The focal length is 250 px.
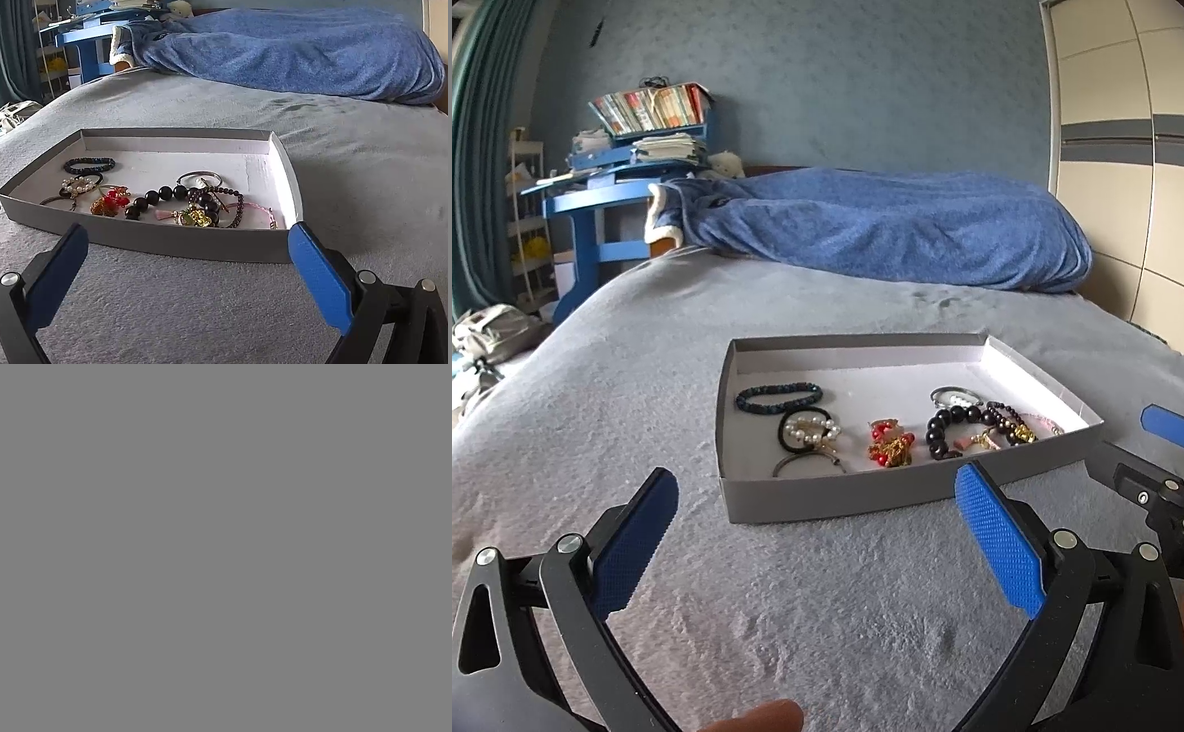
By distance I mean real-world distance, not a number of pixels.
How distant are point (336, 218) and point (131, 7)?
1.328 metres

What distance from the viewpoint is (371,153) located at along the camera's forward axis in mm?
374

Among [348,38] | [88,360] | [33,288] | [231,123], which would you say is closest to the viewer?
[33,288]

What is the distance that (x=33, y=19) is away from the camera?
126.1 cm

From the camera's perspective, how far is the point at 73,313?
135mm

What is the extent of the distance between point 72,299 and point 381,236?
27.7 centimetres

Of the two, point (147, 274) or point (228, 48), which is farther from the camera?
point (228, 48)

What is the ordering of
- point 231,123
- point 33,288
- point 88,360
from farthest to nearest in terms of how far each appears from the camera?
point 231,123
point 88,360
point 33,288

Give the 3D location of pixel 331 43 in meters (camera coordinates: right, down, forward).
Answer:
(0.437, -0.510, 0.794)

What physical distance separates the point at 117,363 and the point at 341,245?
199 millimetres

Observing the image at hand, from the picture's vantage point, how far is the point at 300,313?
152 mm

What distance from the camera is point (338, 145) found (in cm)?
39.5

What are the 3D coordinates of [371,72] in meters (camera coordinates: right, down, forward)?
(0.527, -0.353, 0.695)

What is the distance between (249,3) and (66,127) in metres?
1.507

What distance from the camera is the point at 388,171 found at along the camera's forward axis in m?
0.322

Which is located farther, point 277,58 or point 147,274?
point 277,58

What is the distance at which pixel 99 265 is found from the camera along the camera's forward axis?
17.6 centimetres

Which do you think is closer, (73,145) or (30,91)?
(73,145)

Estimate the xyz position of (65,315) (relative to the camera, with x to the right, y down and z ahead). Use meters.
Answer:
(-0.106, 0.099, 0.132)

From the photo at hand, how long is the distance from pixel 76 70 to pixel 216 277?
2071 millimetres

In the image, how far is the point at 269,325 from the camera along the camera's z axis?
0.477ft

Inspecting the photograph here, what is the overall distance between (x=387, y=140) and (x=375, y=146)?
59mm

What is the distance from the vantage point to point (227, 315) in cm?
15.1
